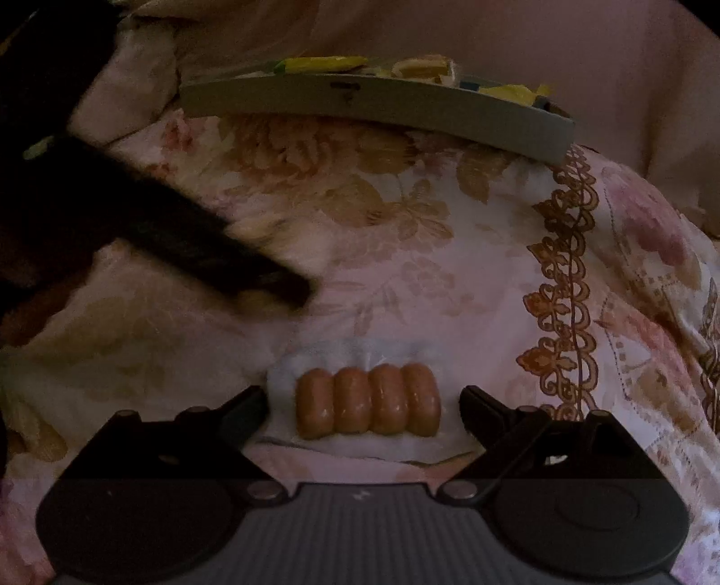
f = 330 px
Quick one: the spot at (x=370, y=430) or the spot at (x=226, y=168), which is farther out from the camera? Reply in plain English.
Looks like the spot at (x=226, y=168).
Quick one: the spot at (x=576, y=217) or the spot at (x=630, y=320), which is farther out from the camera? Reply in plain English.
Looks like the spot at (x=576, y=217).
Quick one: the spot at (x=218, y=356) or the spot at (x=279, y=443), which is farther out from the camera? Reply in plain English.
Looks like the spot at (x=218, y=356).
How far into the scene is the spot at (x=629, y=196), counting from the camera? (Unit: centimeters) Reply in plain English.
The spot at (x=629, y=196) sits about 19.1 cm away.
